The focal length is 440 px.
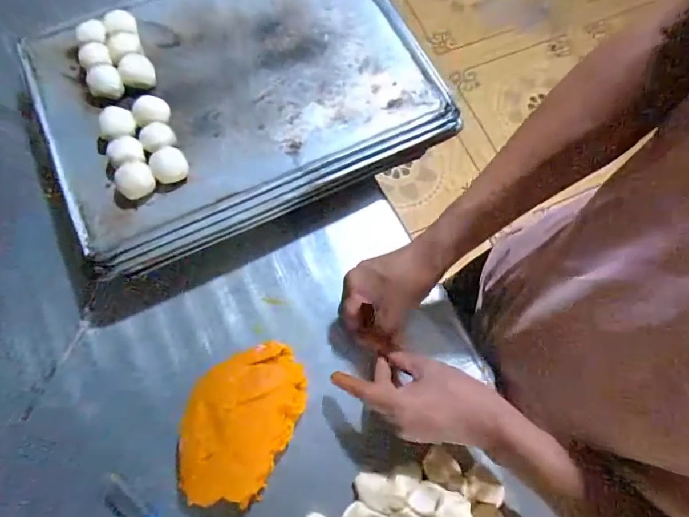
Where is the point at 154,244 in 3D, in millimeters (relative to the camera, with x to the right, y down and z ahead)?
(-210, -15, 488)

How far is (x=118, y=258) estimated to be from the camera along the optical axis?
47.6cm

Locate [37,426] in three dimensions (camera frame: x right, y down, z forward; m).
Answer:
(-0.333, 0.182, 0.479)

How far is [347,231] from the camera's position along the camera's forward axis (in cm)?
56.3

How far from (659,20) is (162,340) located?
1902 mm

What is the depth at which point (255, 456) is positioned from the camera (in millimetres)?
442

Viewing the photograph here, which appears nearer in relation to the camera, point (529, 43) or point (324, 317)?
point (324, 317)

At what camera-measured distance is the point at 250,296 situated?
0.54 metres

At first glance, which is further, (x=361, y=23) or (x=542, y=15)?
(x=542, y=15)

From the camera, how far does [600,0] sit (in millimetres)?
1606

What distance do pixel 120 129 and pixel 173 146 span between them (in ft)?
0.24

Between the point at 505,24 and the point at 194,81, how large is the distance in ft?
4.89

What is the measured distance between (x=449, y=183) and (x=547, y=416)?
1.14 meters

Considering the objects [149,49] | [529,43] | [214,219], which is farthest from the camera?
[529,43]

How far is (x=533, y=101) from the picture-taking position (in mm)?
1543

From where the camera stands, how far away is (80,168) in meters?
0.51

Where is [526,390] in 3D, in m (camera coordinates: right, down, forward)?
(0.184, 0.133, 0.446)

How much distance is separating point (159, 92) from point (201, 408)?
370 mm

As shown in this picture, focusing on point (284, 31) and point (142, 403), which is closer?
point (142, 403)

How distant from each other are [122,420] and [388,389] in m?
0.30

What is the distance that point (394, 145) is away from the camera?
1.720 feet

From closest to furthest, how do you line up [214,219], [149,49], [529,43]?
[214,219] → [149,49] → [529,43]

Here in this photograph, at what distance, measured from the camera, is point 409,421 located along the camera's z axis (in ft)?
1.40
